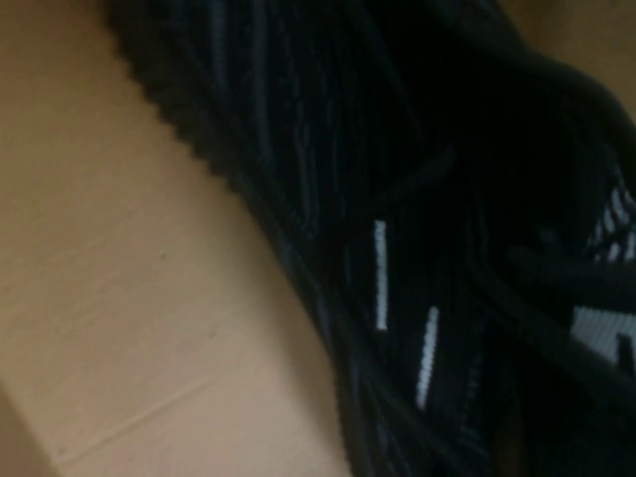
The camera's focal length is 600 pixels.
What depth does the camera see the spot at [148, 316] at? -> The distance from the camera to the spot at [148, 316] is 0.209 m.
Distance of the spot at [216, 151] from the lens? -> The spot at [216, 151] lies at roughly 0.186 m from the camera.
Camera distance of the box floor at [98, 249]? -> From the lens, the box floor at [98, 249] is about 0.203 m away.
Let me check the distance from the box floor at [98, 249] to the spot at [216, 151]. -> A string stretched from the box floor at [98, 249] to the spot at [216, 151] would measure 0.055 m.
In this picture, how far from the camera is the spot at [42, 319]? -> The spot at [42, 319] has a depth from the camera of 0.200 m.
